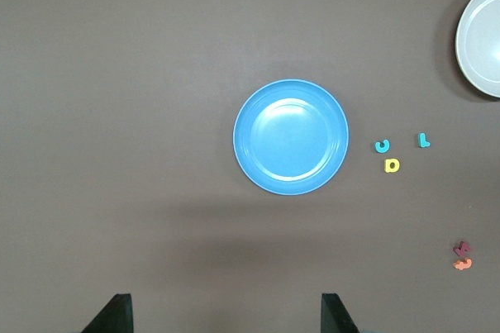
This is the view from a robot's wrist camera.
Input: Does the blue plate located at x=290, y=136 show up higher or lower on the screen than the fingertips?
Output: higher
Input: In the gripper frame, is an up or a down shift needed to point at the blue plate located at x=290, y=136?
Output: up
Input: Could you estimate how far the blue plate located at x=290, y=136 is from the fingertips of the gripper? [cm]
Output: ~43.3 cm
